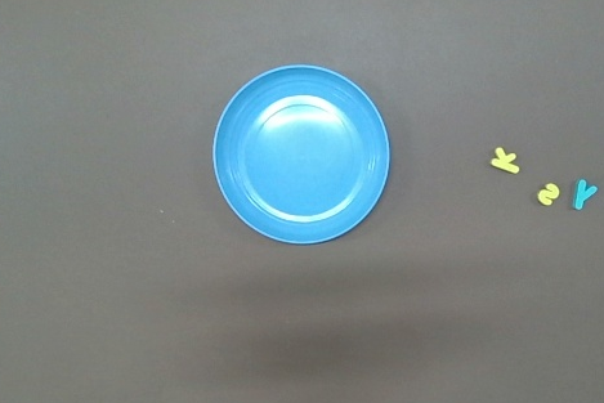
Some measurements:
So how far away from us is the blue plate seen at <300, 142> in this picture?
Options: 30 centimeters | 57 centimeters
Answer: 57 centimeters
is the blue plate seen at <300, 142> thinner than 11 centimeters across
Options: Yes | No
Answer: No
